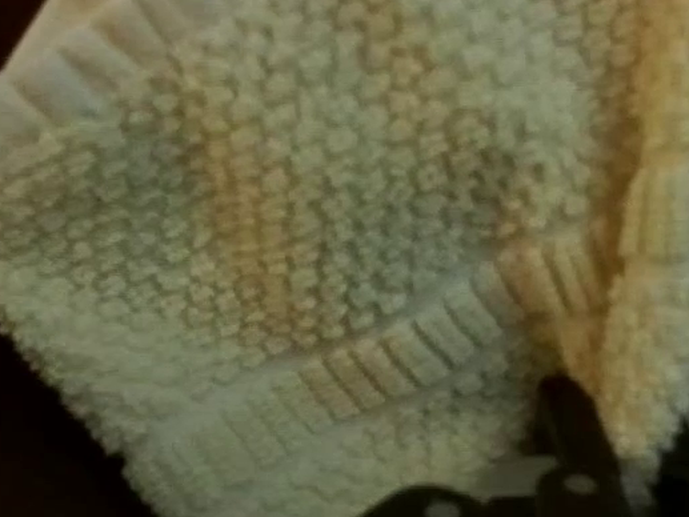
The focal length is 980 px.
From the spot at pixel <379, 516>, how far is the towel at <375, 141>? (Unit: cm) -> 6.3
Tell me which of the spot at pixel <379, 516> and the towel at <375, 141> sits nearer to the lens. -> spot at pixel <379, 516>
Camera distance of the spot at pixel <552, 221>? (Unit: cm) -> 15.7
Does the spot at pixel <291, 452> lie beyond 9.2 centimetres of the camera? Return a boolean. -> true
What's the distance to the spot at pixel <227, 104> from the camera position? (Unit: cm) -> 15.6
